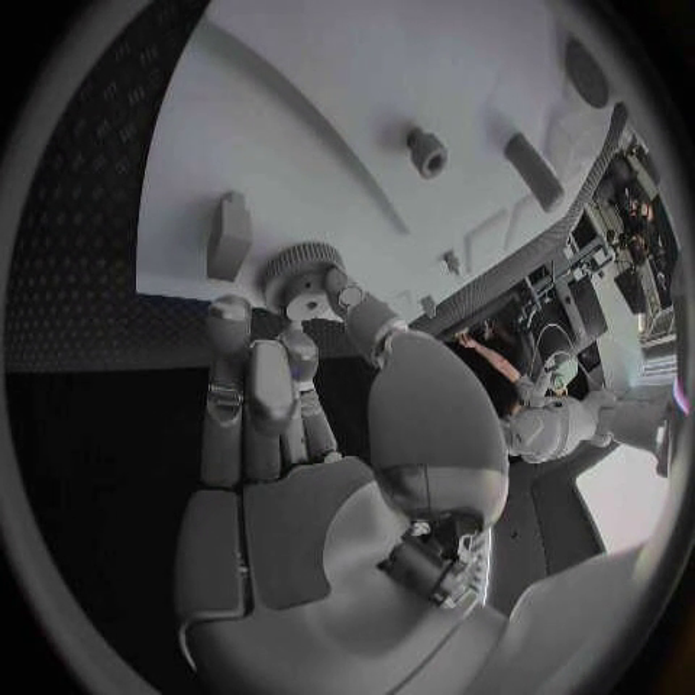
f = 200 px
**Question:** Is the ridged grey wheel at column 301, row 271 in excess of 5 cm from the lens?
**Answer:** yes

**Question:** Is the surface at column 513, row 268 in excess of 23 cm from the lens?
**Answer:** yes

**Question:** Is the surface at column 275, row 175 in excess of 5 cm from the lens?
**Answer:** yes

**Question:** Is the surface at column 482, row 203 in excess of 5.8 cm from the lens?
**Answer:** yes

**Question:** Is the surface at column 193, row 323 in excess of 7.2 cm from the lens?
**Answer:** yes

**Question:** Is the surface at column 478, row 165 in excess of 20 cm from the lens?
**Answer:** no

